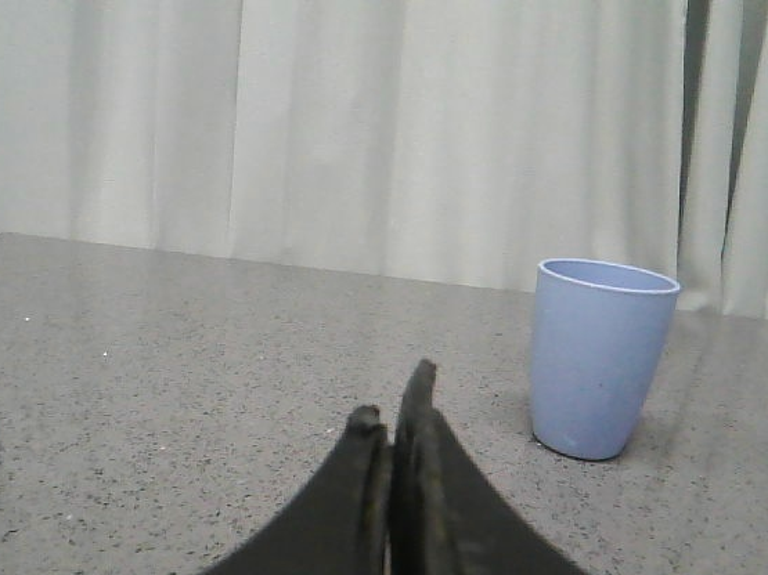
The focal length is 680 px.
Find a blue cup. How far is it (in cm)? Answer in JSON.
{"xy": [604, 314], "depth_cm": 35.9}
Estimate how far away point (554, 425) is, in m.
0.395
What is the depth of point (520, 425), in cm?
43.4
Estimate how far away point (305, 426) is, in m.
0.399
